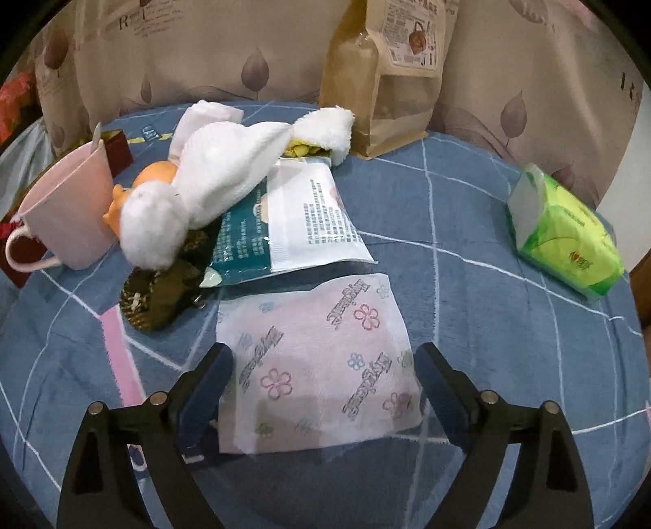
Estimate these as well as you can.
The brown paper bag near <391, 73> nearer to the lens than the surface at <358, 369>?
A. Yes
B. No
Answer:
B. No
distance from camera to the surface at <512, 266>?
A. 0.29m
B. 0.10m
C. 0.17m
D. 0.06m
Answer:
C. 0.17m
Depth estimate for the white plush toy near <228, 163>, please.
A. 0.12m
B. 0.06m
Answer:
A. 0.12m
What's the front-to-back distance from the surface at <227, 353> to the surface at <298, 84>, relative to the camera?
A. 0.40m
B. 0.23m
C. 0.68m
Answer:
B. 0.23m
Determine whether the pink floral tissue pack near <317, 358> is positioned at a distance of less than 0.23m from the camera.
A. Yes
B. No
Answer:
A. Yes
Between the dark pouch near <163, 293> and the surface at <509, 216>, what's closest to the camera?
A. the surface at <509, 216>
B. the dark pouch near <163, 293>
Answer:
B. the dark pouch near <163, 293>
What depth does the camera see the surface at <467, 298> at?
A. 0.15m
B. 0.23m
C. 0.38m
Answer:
A. 0.15m
